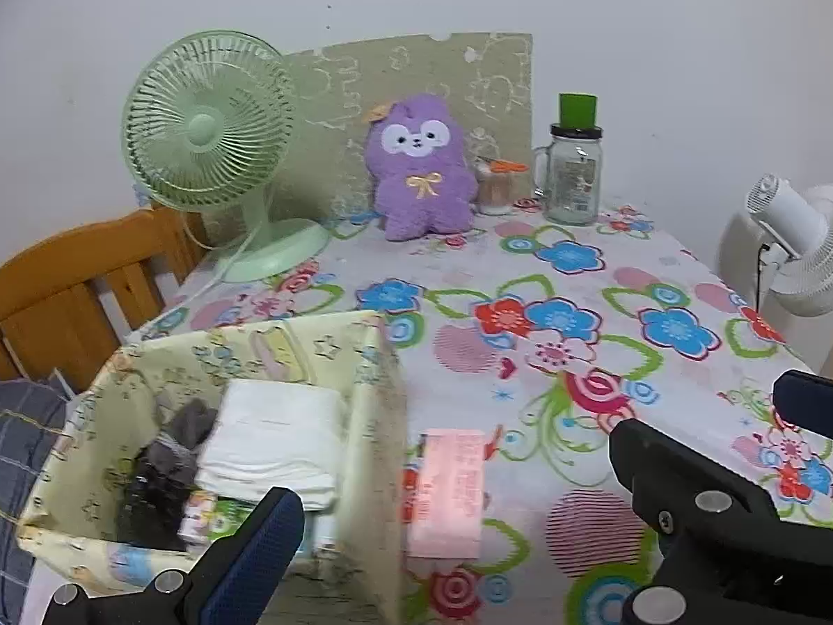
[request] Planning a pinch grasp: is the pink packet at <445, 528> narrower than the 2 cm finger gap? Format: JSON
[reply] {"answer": false}
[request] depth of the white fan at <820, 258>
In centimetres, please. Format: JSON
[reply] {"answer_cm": 58.0}
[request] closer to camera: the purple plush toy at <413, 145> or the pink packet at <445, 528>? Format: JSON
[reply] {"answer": "pink packet"}
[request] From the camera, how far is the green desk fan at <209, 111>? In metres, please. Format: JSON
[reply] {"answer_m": 0.317}
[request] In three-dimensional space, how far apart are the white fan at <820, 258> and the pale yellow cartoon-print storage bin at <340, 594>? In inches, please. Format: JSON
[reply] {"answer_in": 33.8}
